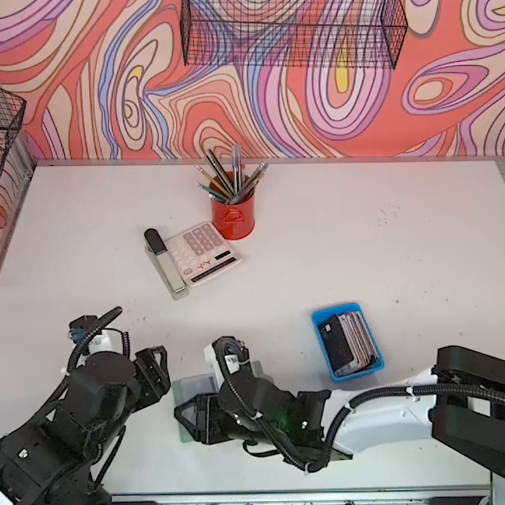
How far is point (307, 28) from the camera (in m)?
1.04
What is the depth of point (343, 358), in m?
0.89
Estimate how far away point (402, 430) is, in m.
0.53
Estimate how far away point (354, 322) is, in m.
0.93
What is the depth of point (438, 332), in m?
0.96
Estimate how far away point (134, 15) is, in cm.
100.8
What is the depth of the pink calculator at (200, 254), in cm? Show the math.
Actual span ≈ 11.7 cm
Opposite edges: (175, 266), (226, 241)
Span in pixels = √((226 − 175)² + (266 − 241)²) = 57 px
Focal length ≈ 510 px
Distance = focal length × actual span / span in pixels = 510 × 11.7 / 57 = 104.7 cm
